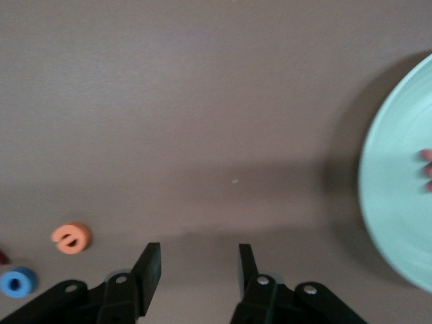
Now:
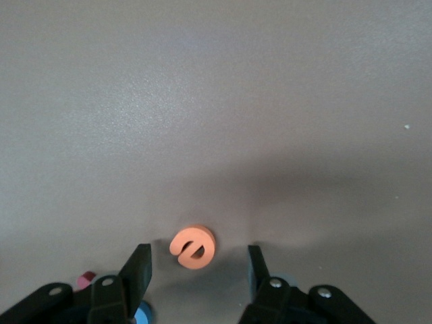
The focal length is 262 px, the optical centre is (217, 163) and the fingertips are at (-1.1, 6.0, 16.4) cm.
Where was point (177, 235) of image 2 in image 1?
[56, 229]
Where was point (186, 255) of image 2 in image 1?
[63, 243]
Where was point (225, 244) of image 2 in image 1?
[98, 236]
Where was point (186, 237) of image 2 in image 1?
[64, 231]
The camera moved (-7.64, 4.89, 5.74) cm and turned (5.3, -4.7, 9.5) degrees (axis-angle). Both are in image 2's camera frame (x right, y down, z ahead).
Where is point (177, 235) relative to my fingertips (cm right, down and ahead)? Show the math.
Same point in image 1: (56, 229)
Lens distortion: small
Corrected for the turn = (56, 229) rotated by (-5.3, 4.7, -9.5) degrees = (94, 276)
Disparity in x = 94 − 177 = -83 px
Pixels from centre = 94 − 217 = -123 px
Depth = (focal length × move right − pixels from centre × move ahead) / disparity = (262 × (-7.64) − (-123) × 5.74) / (-83) = (-2001.68 − (-706.02)) / (-83) = -1295.66 / (-83) = 15.6 cm
Right of the camera = (x − centre x) × depth / focal length = (177 − 217) × 15.6 / 262 = -2.4 cm
Down from the camera = (y − centre y) × depth / focal length = (235 − 163) × 15.6 / 262 = 4.3 cm
From the fingertips = (right, down, depth) − fingertips = (-2.4, 4.3, 15.6) − (-1.1, 6.0, 16.4) = (-1.3, -1.7, -0.8) cm
Between the fingers? maybe
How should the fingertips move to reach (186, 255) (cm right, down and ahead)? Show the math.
Same point in image 1: (63, 243)
Lens distortion: small
Corrected for the turn = (63, 243) rotated by (-5.3, 4.7, -9.5) degrees = (102, 289)
Disparity in x = 102 − 186 = -84 px
Pixels from centre = 102 − 217 = -115 px
Depth = (focal length × move right − pixels from centre × move ahead) / disparity = (262 × (-7.64) − (-115) × 5.74) / (-84) = (-2001.68 − (-660.1)) / (-84) = -1341.58 / (-84) = 16.0 cm
Right of the camera = (x − centre x) × depth / focal length = (186 − 217) × 16.0 / 262 = -1.9 cm
Down from the camera = (y − centre y) × depth / focal length = (255 − 163) × 16.0 / 262 = 5.6 cm
From the fingertips = (right, down, depth) − fingertips = (-1.9, 5.6, 16.0) − (-1.1, 6.0, 16.4) = (-0.8, -0.4, -0.4) cm
Between the fingers? yes
